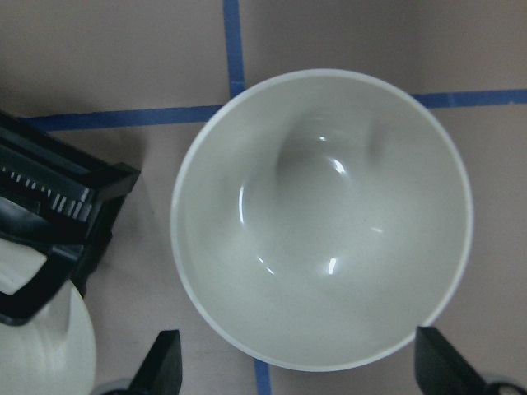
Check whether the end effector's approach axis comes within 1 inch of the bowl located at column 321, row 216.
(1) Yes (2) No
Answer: 2
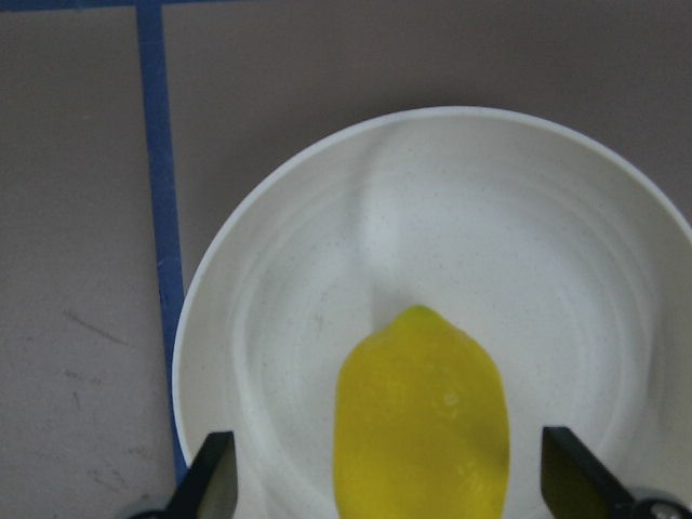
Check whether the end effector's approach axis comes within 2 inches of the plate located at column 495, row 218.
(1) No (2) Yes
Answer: 1
